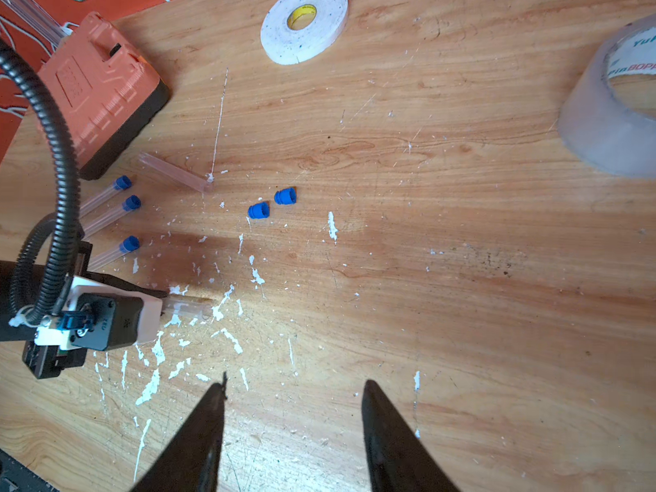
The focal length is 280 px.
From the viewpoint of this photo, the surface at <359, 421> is 22.2 centimeters away.
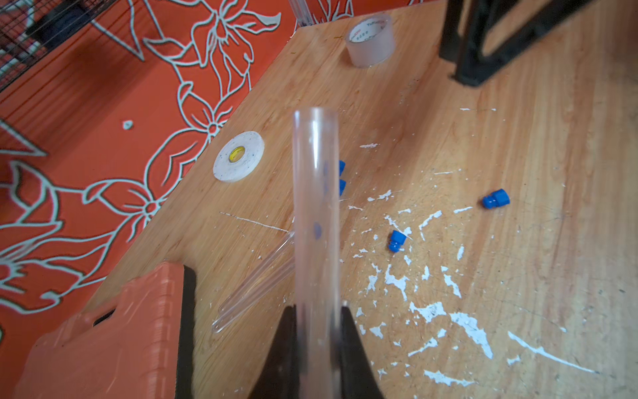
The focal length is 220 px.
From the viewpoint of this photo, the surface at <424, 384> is 19.3 centimeters away.
